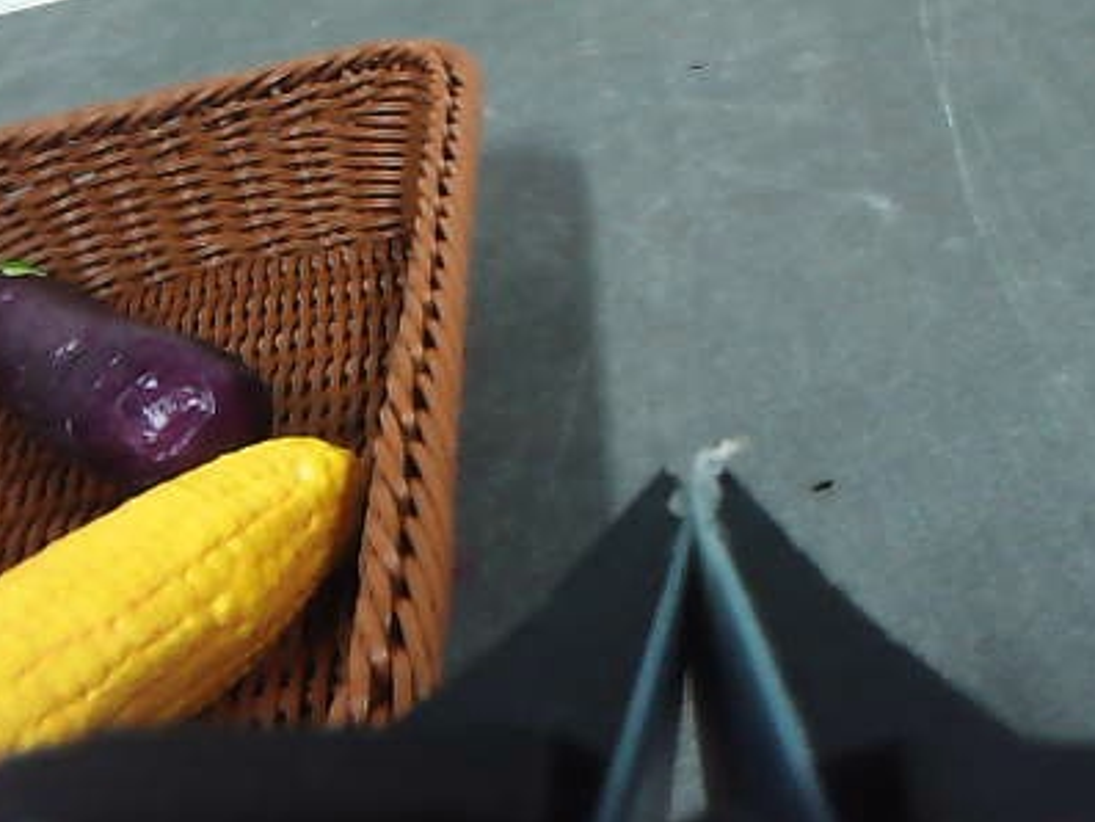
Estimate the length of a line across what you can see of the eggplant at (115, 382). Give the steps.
Physical span ≈ 3.4 cm
Opposite edges: (81, 463), (141, 323)
Span in the image = √((141 − 81)² + (463 − 323)²) = 152 px
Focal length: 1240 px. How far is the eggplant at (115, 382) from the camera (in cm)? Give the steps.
Distance = focal length × physical span / span in the image = 1240 × 3.4 / 152 = 27.7 cm
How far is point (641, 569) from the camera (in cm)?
10.2
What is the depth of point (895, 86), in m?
0.451
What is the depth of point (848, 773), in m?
0.067
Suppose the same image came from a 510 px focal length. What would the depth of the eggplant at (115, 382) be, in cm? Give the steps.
Distance = focal length × physical span / span in the image = 510 × 3.4 / 152 = 11.4 cm
